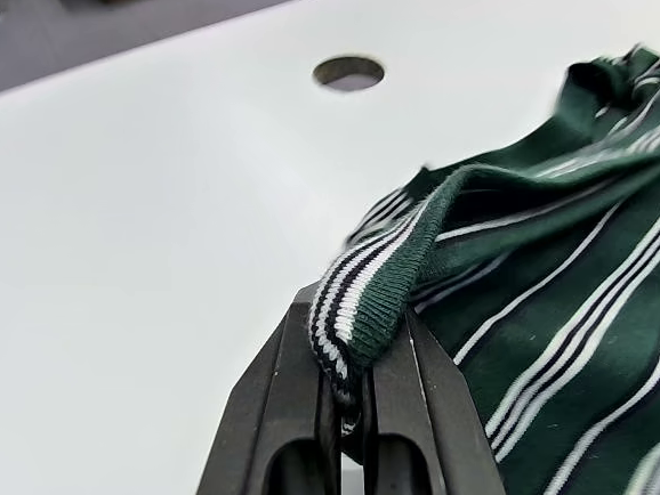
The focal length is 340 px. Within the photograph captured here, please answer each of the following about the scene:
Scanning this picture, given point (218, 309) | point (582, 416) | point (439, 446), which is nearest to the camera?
point (439, 446)

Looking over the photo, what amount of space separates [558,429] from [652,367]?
48mm

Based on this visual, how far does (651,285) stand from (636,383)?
51mm

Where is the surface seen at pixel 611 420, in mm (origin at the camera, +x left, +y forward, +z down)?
(-100, 119, 62)

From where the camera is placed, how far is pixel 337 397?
62mm

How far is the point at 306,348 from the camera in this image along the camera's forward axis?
0.215 ft

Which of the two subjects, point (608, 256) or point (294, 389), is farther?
point (608, 256)

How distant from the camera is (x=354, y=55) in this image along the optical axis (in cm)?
33.1

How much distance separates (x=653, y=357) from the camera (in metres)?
0.130

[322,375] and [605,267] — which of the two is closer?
[322,375]

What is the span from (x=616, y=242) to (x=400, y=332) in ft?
0.498

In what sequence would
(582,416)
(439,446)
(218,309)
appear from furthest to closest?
(218,309)
(582,416)
(439,446)

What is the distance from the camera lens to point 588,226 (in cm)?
16.5

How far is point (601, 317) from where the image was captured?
0.452 feet

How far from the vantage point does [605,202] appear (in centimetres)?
17.0

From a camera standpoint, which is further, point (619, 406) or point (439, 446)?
point (619, 406)

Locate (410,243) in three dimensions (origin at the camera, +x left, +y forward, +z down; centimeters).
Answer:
(-1.9, 8.3, -0.1)

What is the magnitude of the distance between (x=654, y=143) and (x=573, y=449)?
7.99 inches

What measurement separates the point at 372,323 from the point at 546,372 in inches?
3.77

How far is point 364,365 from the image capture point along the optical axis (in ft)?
0.204

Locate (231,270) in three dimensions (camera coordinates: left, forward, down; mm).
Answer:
(57, 198, 14)

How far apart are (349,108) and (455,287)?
208 millimetres

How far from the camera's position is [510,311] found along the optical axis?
132mm
